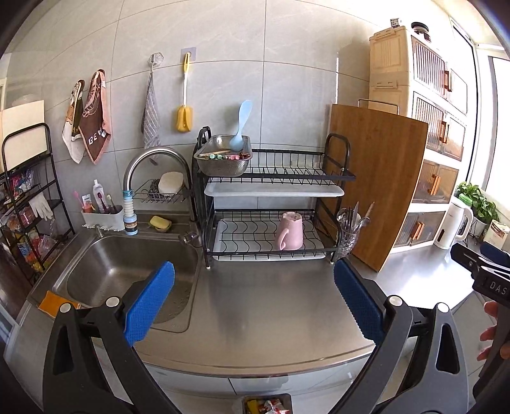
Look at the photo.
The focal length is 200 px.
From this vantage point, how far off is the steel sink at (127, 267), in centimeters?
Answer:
About 74.7 cm.
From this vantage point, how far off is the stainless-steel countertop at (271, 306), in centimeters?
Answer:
About 46.0 cm.
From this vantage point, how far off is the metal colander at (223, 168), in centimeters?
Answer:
About 38.2 cm.
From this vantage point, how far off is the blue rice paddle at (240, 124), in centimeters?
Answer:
About 57.5 cm.
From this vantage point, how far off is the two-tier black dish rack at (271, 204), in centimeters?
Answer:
About 77.0 cm.
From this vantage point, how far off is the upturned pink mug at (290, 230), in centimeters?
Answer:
About 58.1 cm.
